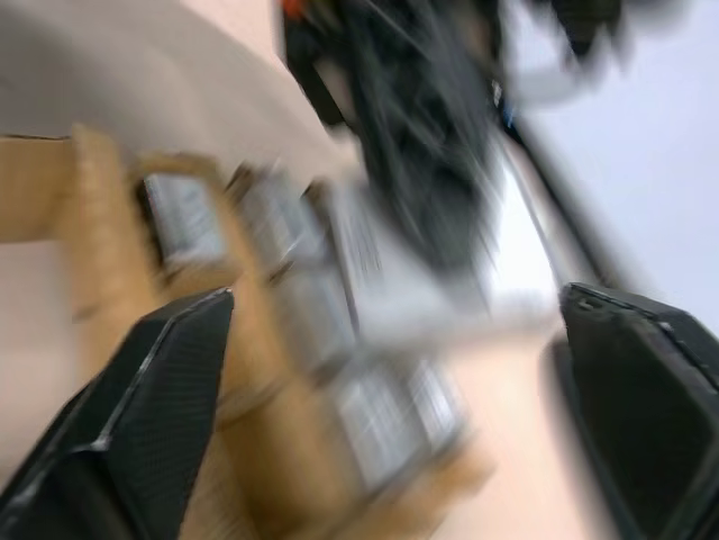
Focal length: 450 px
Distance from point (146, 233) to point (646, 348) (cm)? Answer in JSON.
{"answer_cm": 14.1}
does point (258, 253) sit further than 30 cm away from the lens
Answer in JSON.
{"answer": false}
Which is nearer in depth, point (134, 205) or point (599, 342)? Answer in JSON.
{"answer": "point (599, 342)"}
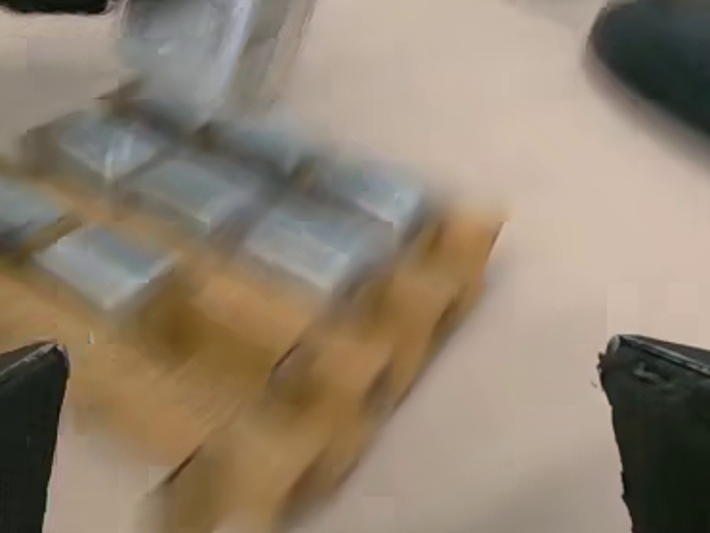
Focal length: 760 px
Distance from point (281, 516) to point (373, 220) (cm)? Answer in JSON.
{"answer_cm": 10.8}
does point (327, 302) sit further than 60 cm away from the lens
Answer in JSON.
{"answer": false}
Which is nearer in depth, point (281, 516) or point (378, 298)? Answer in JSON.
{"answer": "point (281, 516)"}
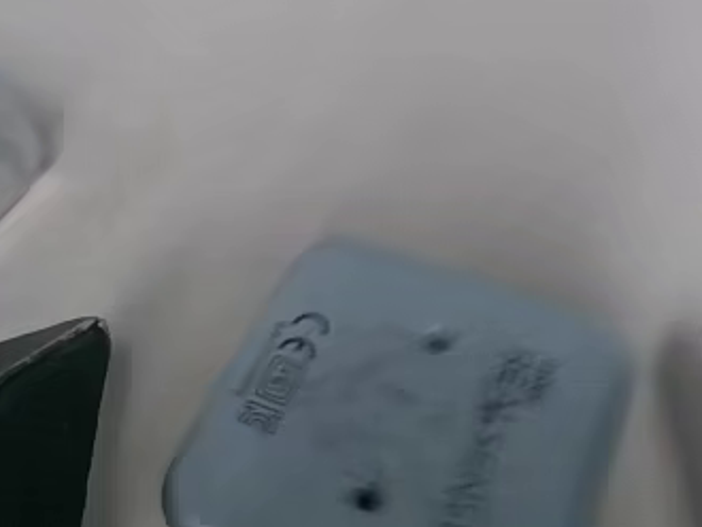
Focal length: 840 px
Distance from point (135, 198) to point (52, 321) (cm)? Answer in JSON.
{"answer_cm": 2.4}
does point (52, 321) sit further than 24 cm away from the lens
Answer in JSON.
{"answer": false}
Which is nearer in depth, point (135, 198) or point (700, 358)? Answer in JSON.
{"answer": "point (700, 358)"}
